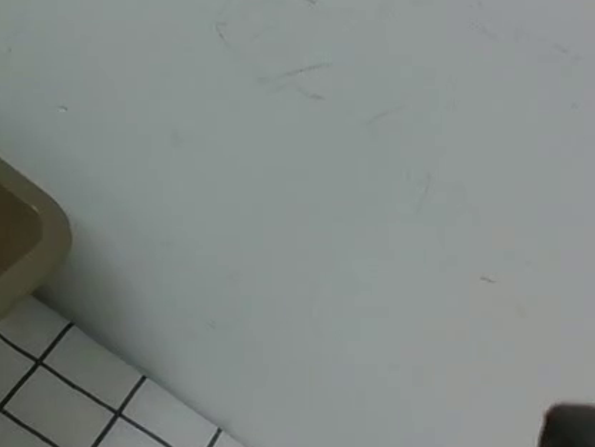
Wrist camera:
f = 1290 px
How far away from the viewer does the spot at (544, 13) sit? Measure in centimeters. 52.0 cm
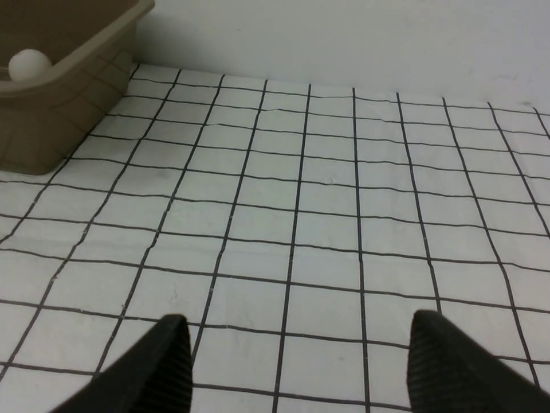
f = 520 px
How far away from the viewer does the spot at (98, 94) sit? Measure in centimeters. 46.2 cm
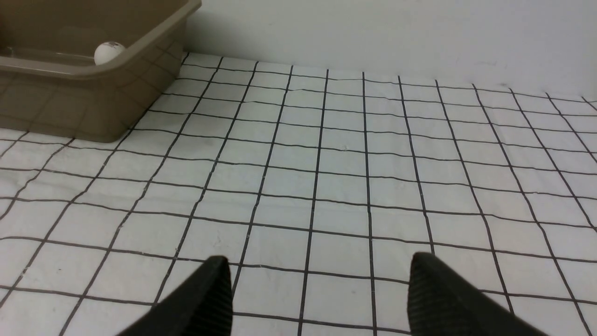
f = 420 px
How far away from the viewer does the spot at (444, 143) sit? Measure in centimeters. 45.3 cm
